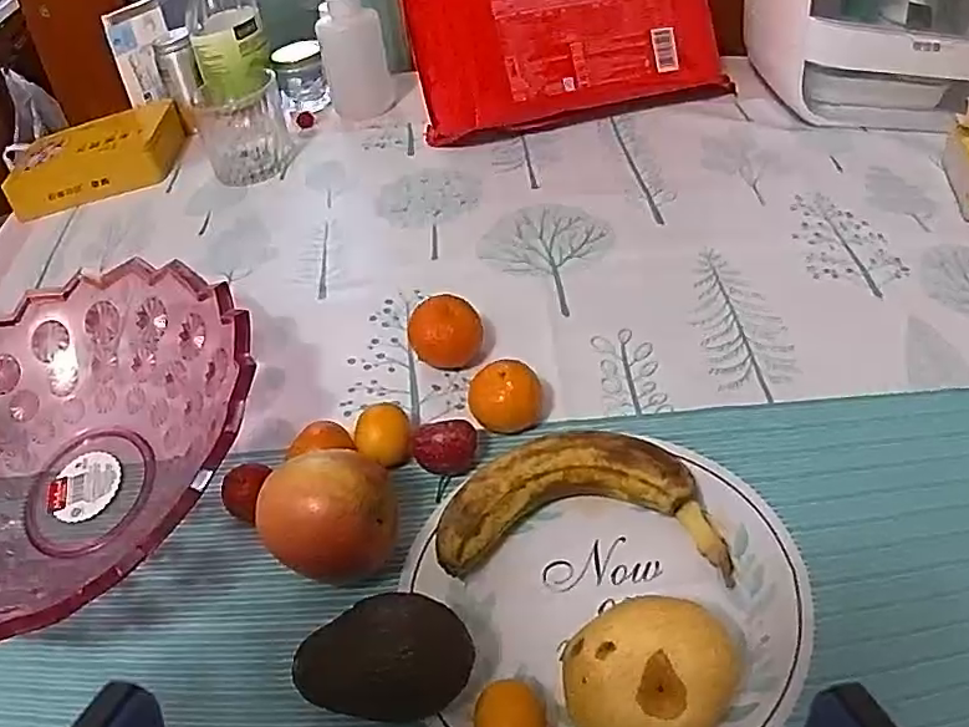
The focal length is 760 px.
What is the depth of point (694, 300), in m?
0.48
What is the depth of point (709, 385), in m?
0.44
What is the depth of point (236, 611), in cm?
37.4
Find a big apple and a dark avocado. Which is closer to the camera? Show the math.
Big apple: pixel (322, 515), depth ≈ 33.8 cm
Dark avocado: pixel (384, 656), depth ≈ 30.6 cm
Comparison: 30.6 < 33.8
Answer: dark avocado
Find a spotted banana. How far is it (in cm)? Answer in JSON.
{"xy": [571, 488], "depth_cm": 38.4}
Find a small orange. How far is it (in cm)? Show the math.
Location: (511, 718)
Opposite edges: (473, 726), (547, 716)
Size in pixels = sqrt((547 - 473)^2 + (726 - 716)^2) = 75 px
True size ≈ 3.1 cm
Distance from the camera = focal length * true size / size in pixels = 760 * 3.1 / 75 = 31.4 cm
